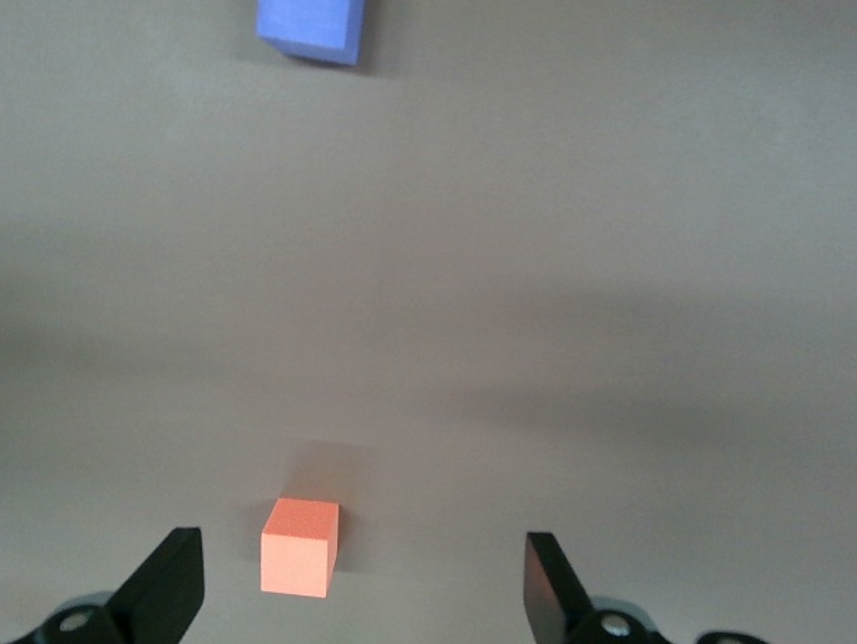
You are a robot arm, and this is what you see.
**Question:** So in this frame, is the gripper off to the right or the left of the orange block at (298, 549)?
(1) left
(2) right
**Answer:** 2

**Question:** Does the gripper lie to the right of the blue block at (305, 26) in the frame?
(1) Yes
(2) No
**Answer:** 1

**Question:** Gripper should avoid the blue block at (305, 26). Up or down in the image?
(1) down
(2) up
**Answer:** 1

